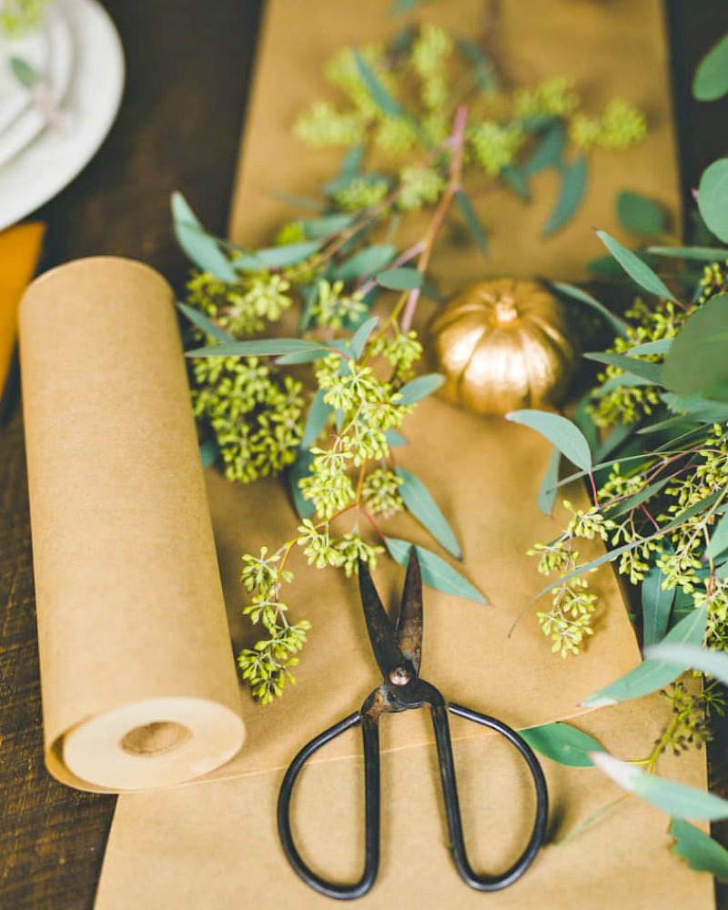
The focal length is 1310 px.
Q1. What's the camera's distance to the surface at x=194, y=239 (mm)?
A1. The z-distance from the camera to the surface at x=194, y=239 is 785 millimetres.

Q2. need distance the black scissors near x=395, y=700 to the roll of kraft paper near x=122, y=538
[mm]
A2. The straight-line distance between the black scissors near x=395, y=700 and the roll of kraft paper near x=122, y=538 is 156 millimetres.

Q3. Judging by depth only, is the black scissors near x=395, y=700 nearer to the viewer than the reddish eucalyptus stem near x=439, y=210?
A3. Yes.

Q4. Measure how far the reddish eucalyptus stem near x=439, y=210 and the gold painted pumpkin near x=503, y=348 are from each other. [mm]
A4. The real-world distance between the reddish eucalyptus stem near x=439, y=210 and the gold painted pumpkin near x=503, y=348 is approximately 170 millimetres.

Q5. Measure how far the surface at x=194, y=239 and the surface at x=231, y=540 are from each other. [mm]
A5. A straight line from the surface at x=194, y=239 to the surface at x=231, y=540 would be 191 millimetres long.

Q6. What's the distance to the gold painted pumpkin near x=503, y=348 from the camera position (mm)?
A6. The range from the camera to the gold painted pumpkin near x=503, y=348 is 716 millimetres.

